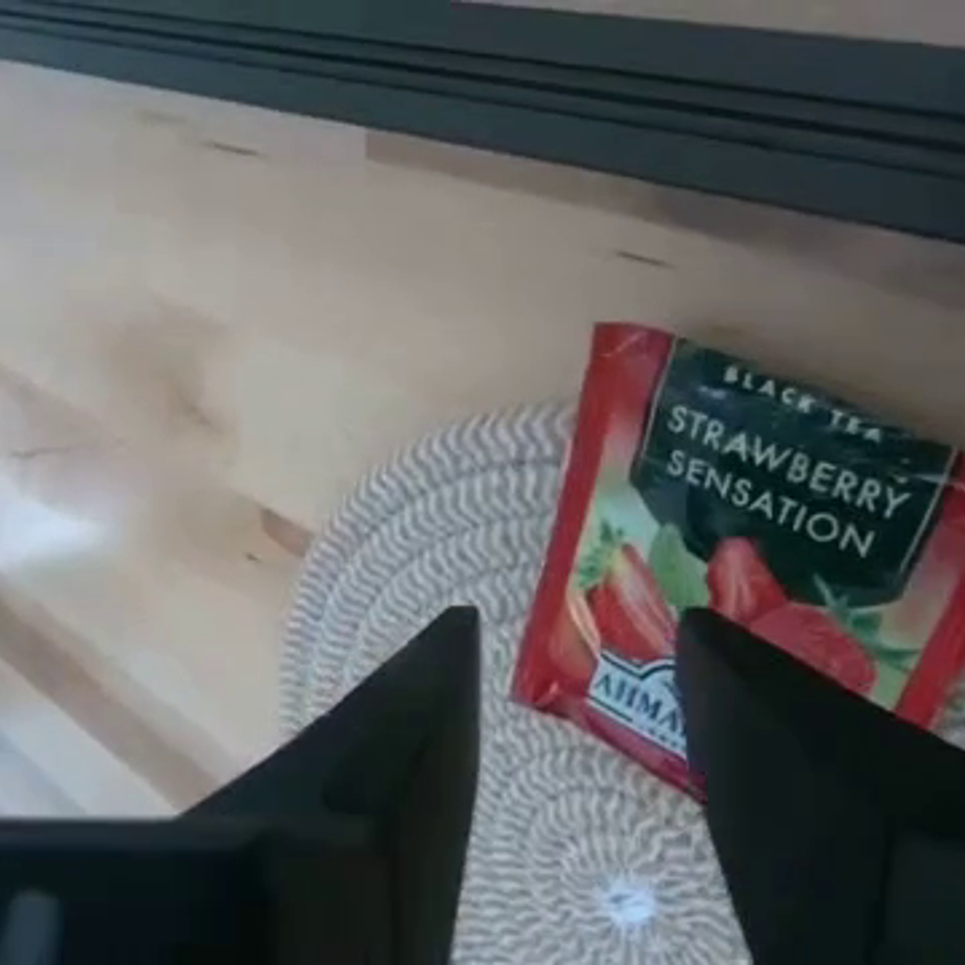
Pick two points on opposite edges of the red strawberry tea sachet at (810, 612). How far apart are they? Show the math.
True size ≈ 6.3 cm
Edges: (559, 514), (961, 671)
Size in pixels = √((961 − 559)² + (671 − 514)²) = 432 px
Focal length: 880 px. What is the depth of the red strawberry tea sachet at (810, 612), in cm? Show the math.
Depth = focal length × true size ÷ size in pixels = 880 × 6.3 ÷ 432 = 12.8 cm
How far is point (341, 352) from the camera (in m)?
0.185
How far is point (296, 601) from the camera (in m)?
0.208
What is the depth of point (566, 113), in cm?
12.4
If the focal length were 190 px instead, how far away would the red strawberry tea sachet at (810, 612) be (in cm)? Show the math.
Depth = focal length × true size ÷ size in pixels = 190 × 6.3 ÷ 432 = 2.8 cm
